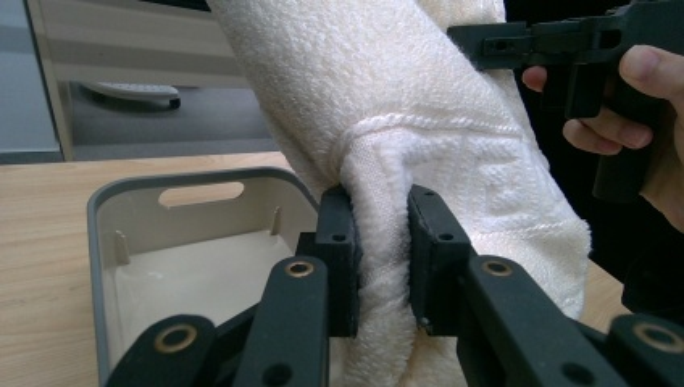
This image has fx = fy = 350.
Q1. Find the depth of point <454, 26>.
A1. Around 19.1 cm.

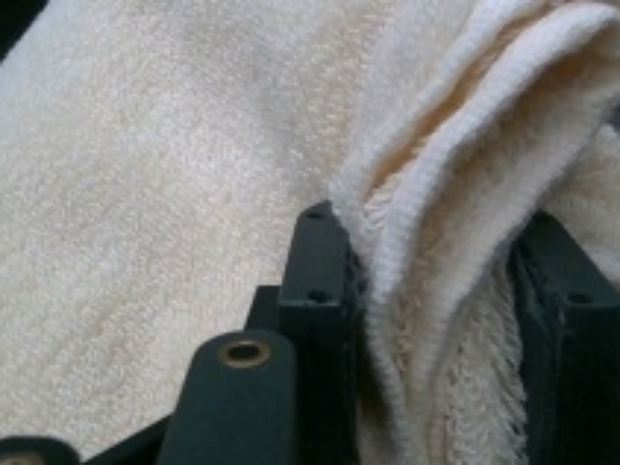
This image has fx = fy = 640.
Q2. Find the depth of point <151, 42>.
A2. Around 12.5 cm.

